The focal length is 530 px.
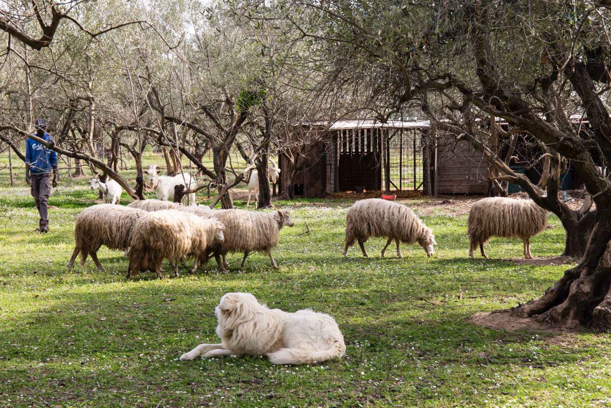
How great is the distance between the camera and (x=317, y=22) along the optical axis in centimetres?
617

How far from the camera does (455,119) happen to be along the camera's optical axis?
8.99m

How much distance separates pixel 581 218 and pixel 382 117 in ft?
18.7

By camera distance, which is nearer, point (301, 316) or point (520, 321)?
point (301, 316)

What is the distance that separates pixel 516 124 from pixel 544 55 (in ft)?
3.02

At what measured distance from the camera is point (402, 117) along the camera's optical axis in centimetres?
744

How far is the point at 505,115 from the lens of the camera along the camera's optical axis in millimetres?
6497

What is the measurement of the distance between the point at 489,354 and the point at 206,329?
3.25 m

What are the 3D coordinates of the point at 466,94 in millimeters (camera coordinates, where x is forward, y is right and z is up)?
(6826, 2065, 1408)

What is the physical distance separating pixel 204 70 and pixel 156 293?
883cm

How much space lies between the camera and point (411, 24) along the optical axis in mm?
5577

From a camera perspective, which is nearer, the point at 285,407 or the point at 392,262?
the point at 285,407

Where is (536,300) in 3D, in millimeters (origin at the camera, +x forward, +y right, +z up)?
(6877, 2985, -1244)

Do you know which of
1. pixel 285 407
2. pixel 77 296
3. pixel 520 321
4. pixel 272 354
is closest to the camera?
pixel 285 407

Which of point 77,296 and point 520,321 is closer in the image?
point 520,321

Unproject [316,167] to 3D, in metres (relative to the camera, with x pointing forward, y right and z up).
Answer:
(24.96, 0.50, 1.70)

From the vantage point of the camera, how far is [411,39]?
5.66 meters

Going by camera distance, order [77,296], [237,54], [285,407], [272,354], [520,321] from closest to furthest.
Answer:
[285,407]
[272,354]
[520,321]
[77,296]
[237,54]

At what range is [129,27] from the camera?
11642 mm

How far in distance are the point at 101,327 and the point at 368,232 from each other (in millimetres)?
6539

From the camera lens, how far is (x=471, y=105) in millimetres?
9765

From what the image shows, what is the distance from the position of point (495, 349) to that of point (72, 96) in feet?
44.0

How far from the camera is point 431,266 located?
10.6 meters
